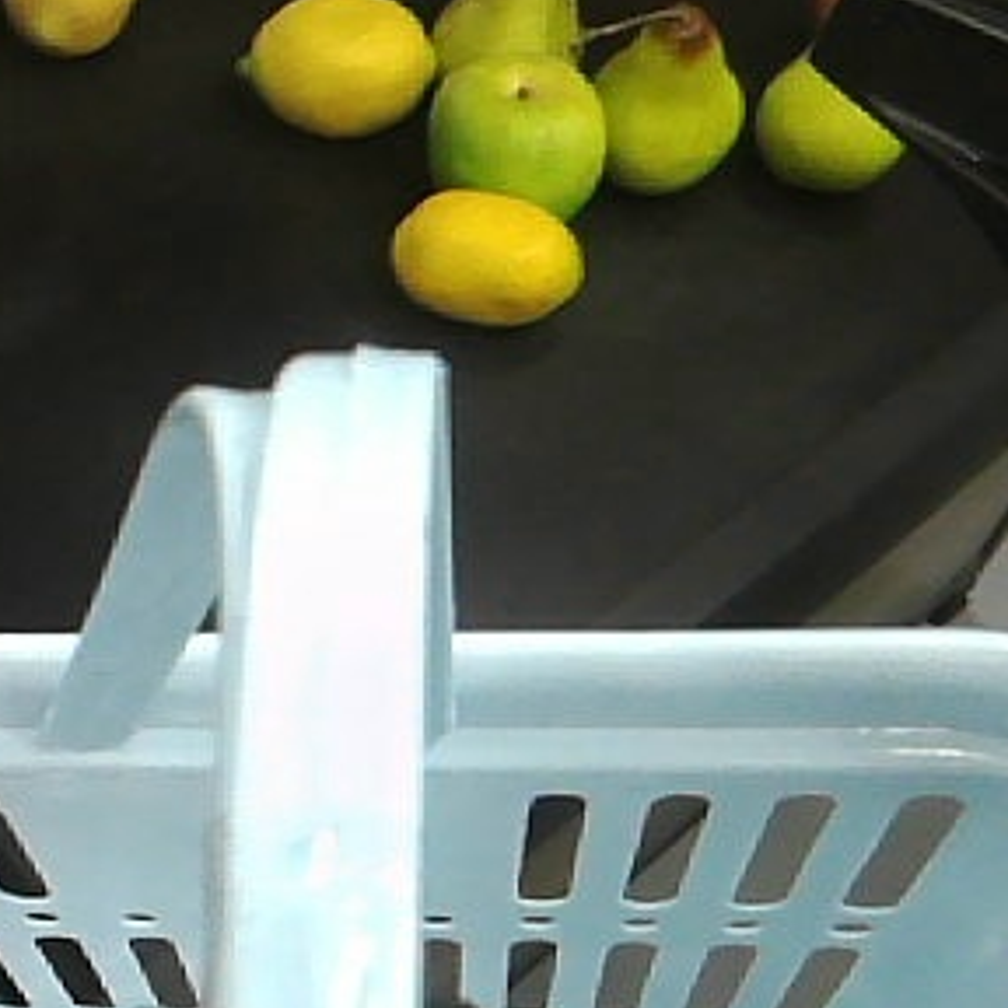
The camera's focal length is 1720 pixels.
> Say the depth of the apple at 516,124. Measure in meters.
around 0.749 meters
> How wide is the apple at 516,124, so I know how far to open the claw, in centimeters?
around 7.7 centimeters
